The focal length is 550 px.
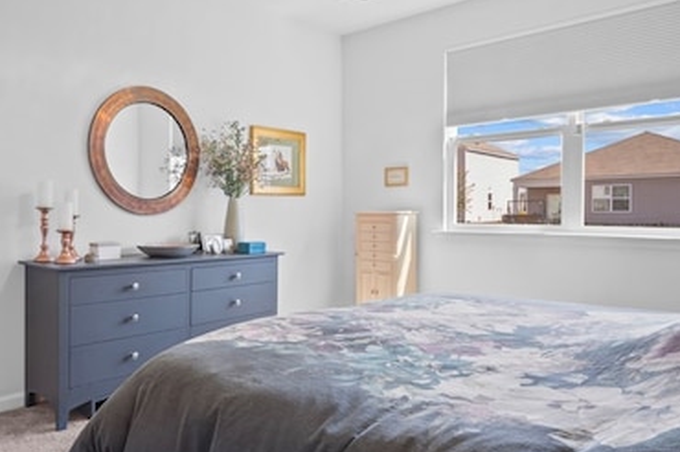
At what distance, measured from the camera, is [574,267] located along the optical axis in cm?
403

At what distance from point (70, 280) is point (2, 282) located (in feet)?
1.71

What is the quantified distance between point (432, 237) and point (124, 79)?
2674 mm

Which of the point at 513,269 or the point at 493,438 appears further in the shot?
the point at 513,269

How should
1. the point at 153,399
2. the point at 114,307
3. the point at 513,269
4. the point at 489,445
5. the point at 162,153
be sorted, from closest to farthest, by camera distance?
1. the point at 489,445
2. the point at 153,399
3. the point at 114,307
4. the point at 162,153
5. the point at 513,269

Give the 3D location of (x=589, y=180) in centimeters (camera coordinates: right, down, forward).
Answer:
(166, -31, 411)

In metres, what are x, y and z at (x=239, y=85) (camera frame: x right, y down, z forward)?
(-0.79, -1.10, 4.20)

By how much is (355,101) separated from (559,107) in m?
1.70

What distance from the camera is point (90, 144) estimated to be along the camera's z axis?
3167mm

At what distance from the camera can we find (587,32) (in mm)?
4004

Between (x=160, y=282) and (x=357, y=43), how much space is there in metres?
3.05

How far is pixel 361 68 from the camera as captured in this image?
5044mm

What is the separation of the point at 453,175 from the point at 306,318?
299 centimetres

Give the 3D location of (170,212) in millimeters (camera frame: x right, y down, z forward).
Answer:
(-1195, -98, 3701)

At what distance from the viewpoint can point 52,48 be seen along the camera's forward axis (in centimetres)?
298

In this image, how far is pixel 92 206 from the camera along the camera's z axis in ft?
10.5

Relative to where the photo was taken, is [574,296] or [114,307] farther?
[574,296]

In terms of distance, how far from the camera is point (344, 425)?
3.49ft

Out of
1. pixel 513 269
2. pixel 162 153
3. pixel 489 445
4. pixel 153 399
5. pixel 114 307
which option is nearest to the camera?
pixel 489 445

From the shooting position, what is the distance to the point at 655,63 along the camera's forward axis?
12.4 feet

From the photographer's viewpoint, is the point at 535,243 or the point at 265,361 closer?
the point at 265,361

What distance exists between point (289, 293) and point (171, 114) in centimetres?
182

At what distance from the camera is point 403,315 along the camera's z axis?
2.04 meters
